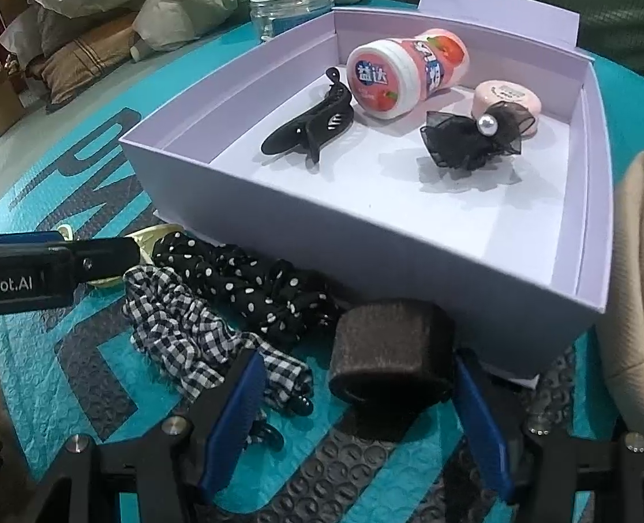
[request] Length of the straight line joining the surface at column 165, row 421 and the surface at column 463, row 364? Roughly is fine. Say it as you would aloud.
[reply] nine centimetres
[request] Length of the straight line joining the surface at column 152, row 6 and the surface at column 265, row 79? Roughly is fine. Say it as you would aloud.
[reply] forty-one centimetres
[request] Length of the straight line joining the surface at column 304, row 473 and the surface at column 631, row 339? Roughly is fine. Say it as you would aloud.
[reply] thirteen centimetres
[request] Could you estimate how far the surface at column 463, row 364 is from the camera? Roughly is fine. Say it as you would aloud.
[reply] ten centimetres
